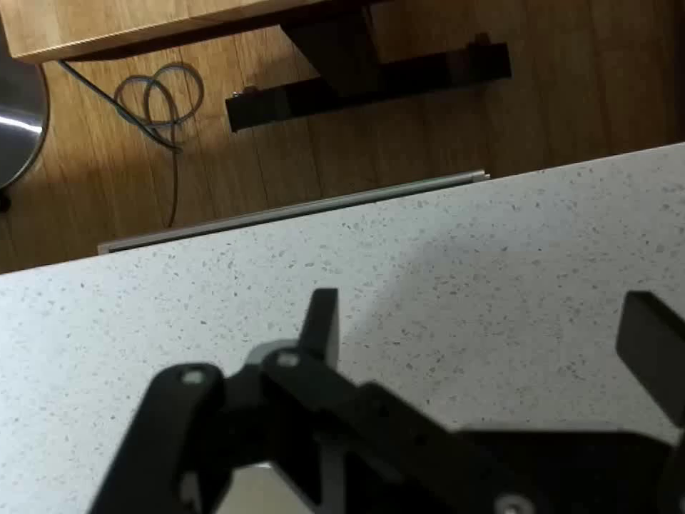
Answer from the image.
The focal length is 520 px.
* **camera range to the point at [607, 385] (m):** 0.335
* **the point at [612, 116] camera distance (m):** 1.112
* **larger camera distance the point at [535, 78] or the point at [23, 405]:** point at [535, 78]
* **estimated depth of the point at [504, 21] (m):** 1.134
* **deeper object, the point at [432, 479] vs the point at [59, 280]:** point at [59, 280]
